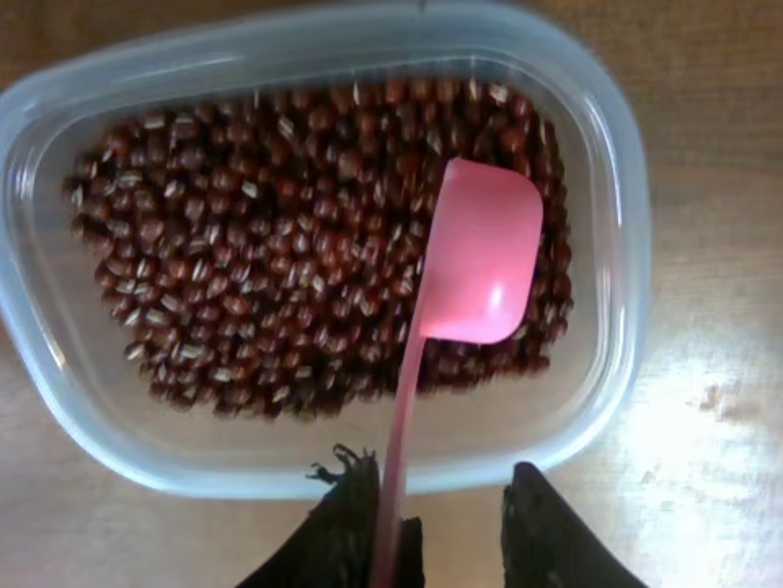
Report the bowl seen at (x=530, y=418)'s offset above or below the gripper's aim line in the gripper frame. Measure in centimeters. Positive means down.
6.7
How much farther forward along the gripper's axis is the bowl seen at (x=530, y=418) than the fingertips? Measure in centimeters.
10.6
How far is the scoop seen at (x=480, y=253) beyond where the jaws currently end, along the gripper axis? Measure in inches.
2.1
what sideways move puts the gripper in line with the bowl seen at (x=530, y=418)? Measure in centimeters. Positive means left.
-3.3
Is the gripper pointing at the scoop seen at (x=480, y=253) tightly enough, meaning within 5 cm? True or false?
true
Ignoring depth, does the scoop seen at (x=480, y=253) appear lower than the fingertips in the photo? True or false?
false
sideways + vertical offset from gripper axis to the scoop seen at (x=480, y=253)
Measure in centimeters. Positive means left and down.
-0.8, -2.5
